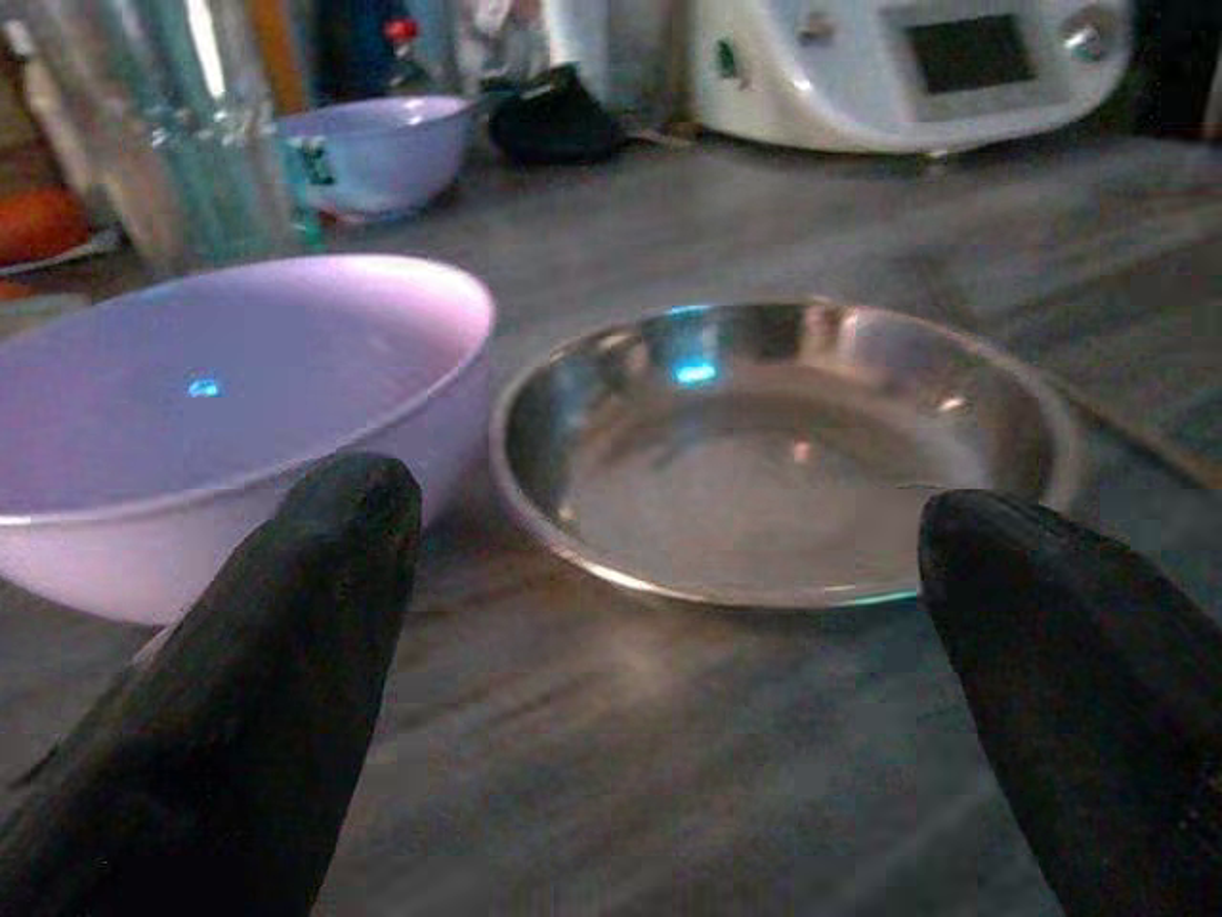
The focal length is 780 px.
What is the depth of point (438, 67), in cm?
58.8
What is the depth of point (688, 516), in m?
0.22
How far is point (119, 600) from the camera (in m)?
0.16
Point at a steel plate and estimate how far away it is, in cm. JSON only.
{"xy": [783, 446], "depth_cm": 24.7}
